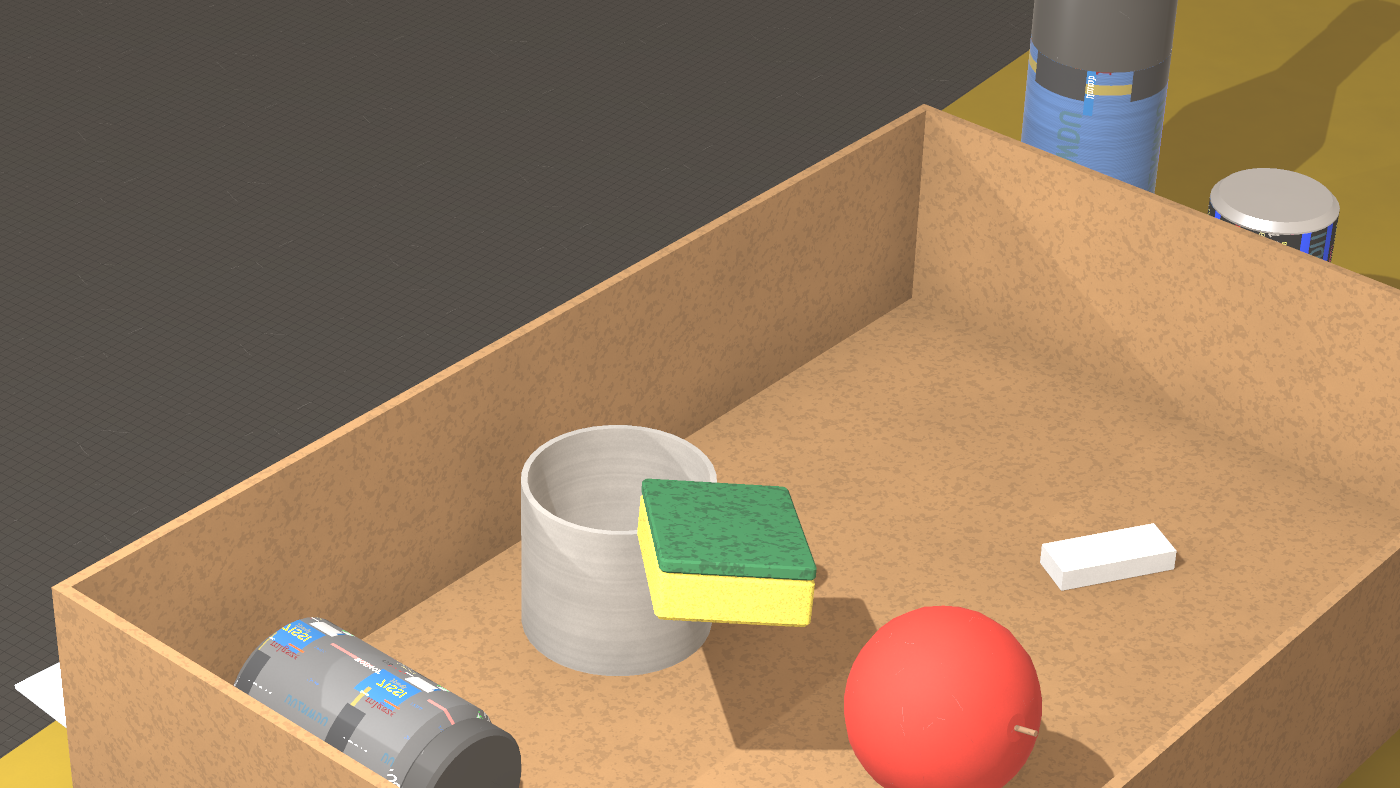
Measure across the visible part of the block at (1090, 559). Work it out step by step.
Actual span ≈ 6.4 cm
Edge pixels: (1044, 568), (1170, 544)
Span in pixels = sqrt((1170 - 1044)^2 + (568 - 544)^2) = 128 px
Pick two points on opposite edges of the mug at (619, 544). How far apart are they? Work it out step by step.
Actual span ≈ 12.0 cm
Edge pixels: (619, 425), (619, 675)
Span in pixels = 675 - 425 = 250 px
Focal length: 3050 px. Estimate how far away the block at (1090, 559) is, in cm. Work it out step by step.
Depth = focal length * actual span / span in pixels = 3050 * 6.4 / 128 = 152.5 cm
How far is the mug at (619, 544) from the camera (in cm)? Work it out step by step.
Depth = focal length * actual span / span in pixels = 3050 * 12.0 / 250 = 146.4 cm
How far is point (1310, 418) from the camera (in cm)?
155.1
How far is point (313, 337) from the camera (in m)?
3.018
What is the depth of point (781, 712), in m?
1.385
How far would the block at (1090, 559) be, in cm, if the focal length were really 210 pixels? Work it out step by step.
Depth = focal length * actual span / span in pixels = 210 * 6.4 / 128 = 10.5 cm
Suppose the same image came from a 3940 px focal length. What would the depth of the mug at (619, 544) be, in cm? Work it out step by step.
Depth = focal length * actual span / span in pixels = 3940 * 12.0 / 250 = 189.1 cm
